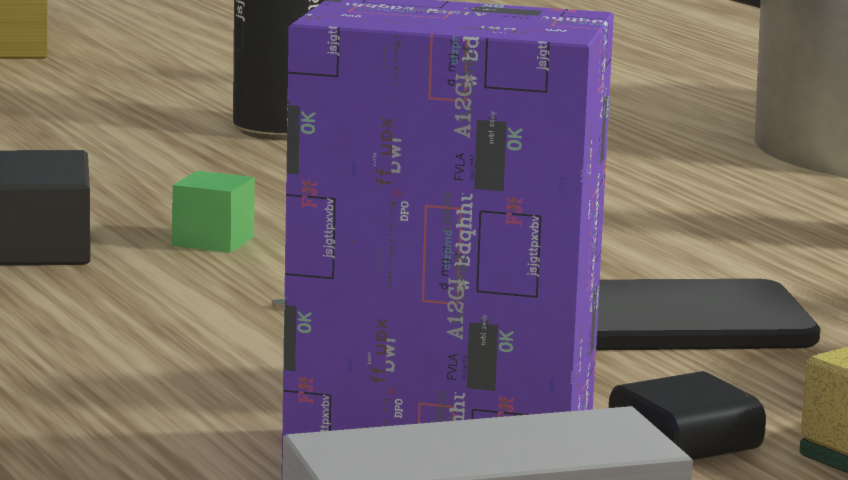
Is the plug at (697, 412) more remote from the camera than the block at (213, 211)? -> No
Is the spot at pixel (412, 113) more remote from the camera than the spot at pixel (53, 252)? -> No
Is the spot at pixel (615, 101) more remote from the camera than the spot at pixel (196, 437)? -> Yes
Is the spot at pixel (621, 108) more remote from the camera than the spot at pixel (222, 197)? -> Yes
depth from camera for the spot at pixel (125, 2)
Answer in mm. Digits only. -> 1689
